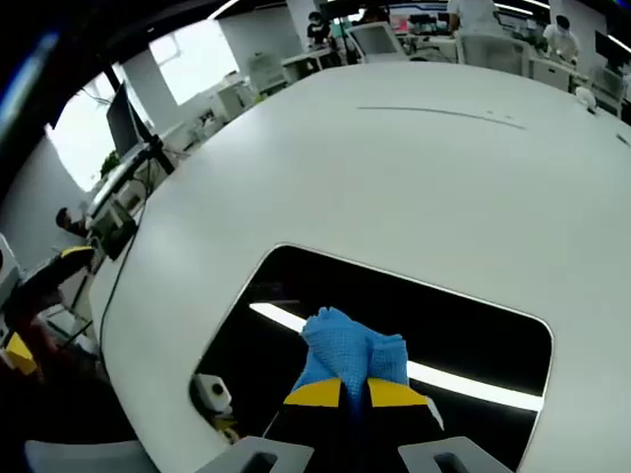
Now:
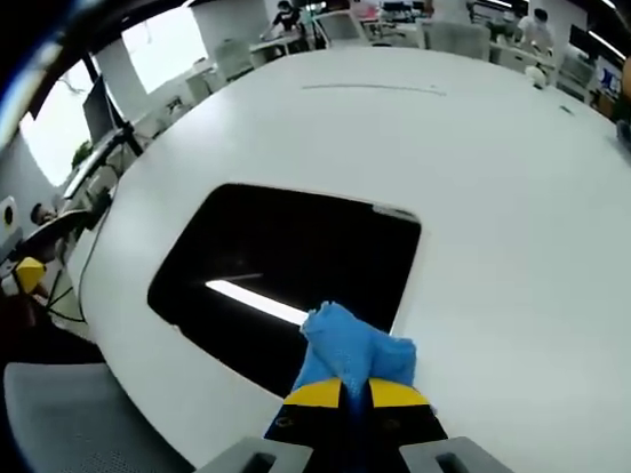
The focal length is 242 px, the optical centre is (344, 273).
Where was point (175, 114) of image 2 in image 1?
[208, 127]
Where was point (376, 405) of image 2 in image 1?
on the gripper
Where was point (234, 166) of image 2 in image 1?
[293, 214]
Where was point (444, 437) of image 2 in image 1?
on the gripper
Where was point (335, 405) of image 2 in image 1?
on the gripper
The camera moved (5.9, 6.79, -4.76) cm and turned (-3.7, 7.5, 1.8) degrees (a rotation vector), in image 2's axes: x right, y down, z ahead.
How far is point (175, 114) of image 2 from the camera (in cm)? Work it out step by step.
Match in image 1: (208, 127)
Lens distortion: too large to triangulate
Depth ≈ 291.7 cm
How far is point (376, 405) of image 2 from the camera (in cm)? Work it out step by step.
Match in image 1: it moves with the camera, so can't triangulate
Depth ≈ 8.2 cm
